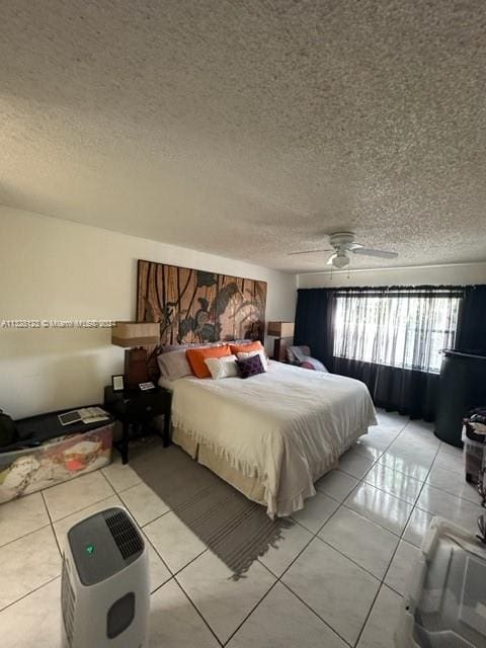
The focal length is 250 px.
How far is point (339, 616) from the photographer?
4.26ft

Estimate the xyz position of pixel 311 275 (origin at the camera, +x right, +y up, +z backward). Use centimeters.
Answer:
(136, 96, -505)

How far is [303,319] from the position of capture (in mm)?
5109

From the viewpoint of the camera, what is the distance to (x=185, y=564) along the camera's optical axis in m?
1.52

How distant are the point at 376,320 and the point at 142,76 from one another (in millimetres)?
4263

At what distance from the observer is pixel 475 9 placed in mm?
587

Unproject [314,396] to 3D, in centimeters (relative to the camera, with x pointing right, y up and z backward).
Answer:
(70, -71, -248)

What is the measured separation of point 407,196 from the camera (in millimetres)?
1583

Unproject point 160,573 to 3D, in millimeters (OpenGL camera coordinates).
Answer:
(-477, -1443, -1468)

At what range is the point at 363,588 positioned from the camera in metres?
1.43

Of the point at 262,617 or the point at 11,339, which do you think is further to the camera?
the point at 11,339

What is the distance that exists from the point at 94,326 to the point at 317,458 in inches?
98.4

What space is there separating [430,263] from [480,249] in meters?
0.88

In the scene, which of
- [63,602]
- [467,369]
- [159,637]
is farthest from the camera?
[467,369]

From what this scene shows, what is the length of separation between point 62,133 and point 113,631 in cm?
201

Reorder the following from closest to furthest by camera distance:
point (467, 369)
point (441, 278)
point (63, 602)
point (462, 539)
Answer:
point (63, 602), point (462, 539), point (467, 369), point (441, 278)

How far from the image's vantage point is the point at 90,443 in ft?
7.41

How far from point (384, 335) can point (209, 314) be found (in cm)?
282

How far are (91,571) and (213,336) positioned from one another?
2902 mm

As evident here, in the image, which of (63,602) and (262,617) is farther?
(262,617)

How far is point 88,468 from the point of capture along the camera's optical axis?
7.45 feet

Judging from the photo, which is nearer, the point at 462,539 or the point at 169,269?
the point at 462,539

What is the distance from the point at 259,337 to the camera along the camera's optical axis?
450 centimetres
